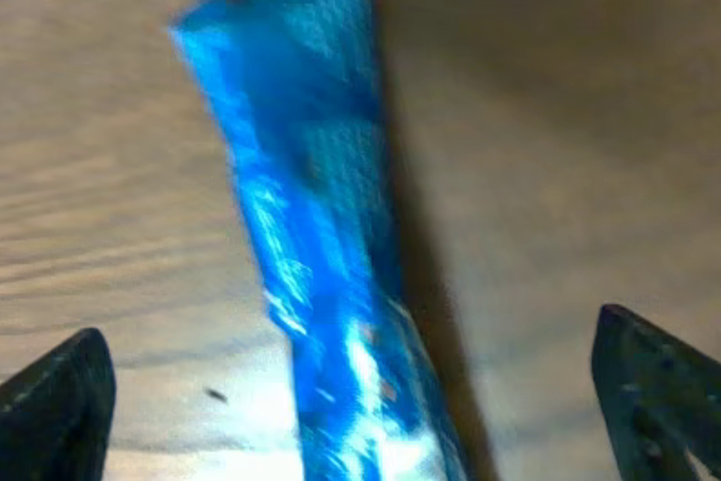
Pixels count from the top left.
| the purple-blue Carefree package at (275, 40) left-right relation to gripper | Left. |
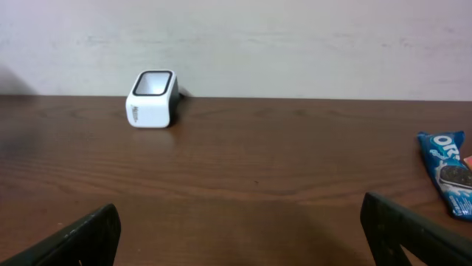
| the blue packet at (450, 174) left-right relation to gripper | Right. |
